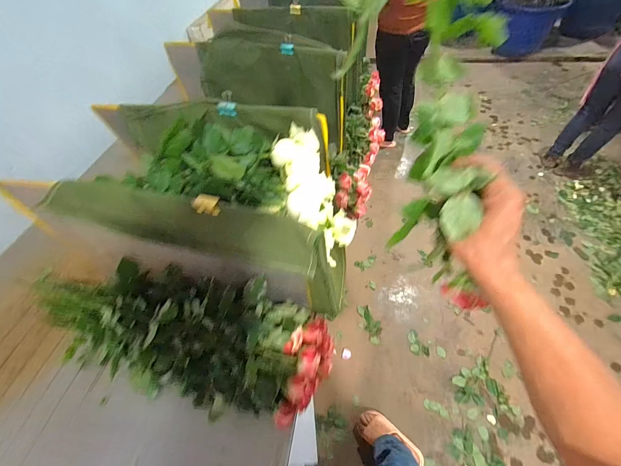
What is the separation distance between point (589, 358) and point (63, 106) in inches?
64.64

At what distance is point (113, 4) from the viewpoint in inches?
50.77

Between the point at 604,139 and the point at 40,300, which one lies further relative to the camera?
the point at 604,139

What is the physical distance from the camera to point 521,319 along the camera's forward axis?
0.291 metres

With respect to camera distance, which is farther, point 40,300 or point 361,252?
point 361,252

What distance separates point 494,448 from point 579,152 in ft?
5.574

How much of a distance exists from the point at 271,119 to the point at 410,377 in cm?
119.6

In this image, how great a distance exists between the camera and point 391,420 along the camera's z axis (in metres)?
1.177

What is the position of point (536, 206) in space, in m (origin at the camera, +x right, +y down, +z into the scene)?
(1.335, -0.155, 1.756)

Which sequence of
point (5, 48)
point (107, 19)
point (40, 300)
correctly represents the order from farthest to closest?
point (107, 19), point (5, 48), point (40, 300)

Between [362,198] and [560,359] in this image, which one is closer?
[560,359]

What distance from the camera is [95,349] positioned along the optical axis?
656 millimetres

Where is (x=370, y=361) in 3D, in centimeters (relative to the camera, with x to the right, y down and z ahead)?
(27.0, 57.4, 132.7)

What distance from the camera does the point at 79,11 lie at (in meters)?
1.130

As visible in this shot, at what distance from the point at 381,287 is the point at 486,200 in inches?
50.98

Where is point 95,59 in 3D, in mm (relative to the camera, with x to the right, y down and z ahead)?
(-914, -739, 1268)

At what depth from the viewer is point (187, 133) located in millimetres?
564

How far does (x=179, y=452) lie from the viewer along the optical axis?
21.71 inches

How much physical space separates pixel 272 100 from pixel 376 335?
1.101m

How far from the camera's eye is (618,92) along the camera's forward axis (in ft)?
4.853

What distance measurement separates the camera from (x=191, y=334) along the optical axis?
581 millimetres

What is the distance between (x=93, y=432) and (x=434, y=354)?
122.0 centimetres

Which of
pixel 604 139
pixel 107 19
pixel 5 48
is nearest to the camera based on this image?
pixel 5 48
